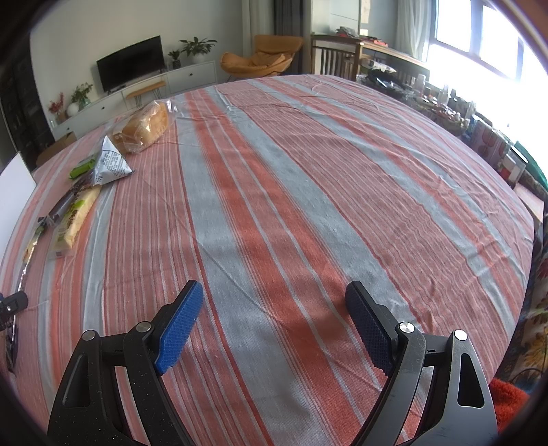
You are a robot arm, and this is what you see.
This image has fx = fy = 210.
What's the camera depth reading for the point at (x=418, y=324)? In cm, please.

9.9 cm.

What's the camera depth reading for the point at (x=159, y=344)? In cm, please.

6.2 cm.

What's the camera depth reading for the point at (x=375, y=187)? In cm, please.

17.8 cm.

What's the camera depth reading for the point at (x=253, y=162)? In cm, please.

20.3 cm.

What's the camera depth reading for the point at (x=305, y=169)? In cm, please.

19.3 cm.

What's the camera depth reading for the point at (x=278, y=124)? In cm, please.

26.3 cm.

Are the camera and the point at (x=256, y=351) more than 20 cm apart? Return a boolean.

False

